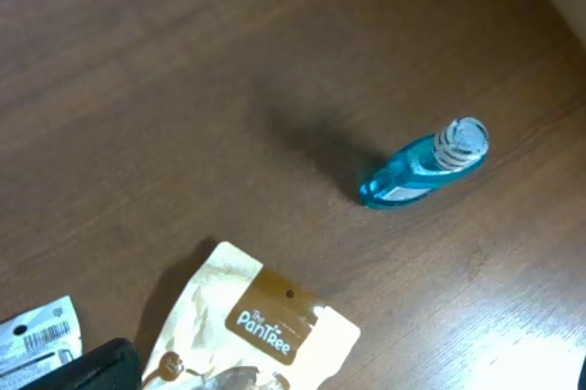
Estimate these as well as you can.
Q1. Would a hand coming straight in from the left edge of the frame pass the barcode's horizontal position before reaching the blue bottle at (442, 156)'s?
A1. yes

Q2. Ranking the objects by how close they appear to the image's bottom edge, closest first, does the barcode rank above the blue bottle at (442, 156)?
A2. yes

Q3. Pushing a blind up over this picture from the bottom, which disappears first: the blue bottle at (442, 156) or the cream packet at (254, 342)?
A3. the cream packet

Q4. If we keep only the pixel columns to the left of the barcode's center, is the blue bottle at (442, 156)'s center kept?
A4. no

